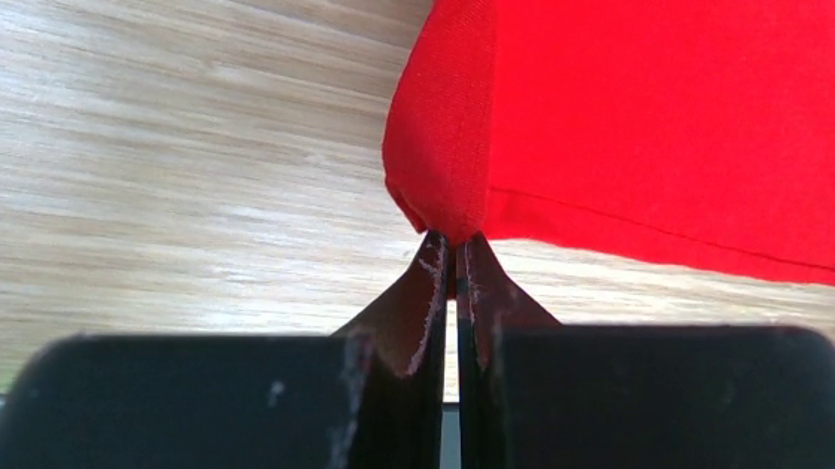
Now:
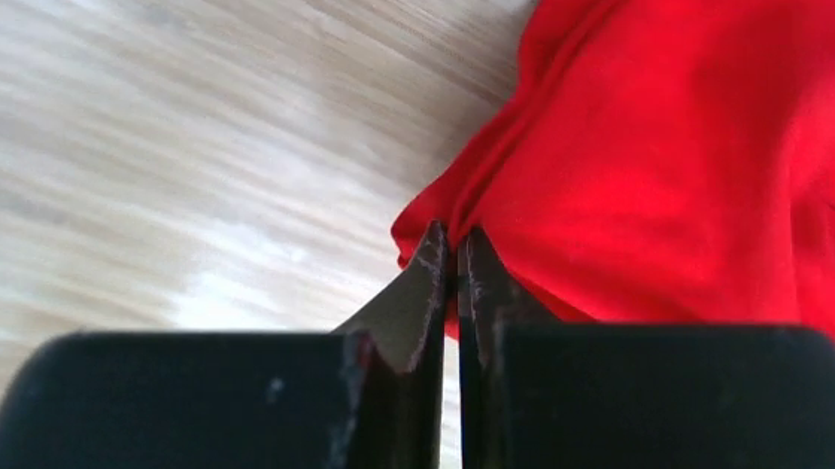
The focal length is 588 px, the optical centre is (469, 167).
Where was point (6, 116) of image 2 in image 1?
out of view
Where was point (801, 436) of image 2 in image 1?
on the gripper
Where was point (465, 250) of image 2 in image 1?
on the gripper
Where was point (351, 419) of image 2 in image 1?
on the gripper
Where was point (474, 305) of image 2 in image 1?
on the gripper
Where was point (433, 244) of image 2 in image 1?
on the gripper
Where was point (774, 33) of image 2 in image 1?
out of view
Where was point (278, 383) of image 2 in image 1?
on the gripper
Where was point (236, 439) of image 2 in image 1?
on the gripper
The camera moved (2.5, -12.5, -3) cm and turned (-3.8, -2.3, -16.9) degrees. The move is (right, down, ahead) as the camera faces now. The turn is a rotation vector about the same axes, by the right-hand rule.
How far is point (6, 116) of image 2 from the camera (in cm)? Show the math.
Match in image 1: out of view, so can't triangulate
Depth: about 14.6 cm
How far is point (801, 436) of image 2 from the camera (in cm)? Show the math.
Match in image 1: it moves with the camera, so can't triangulate
Depth: about 3.0 cm
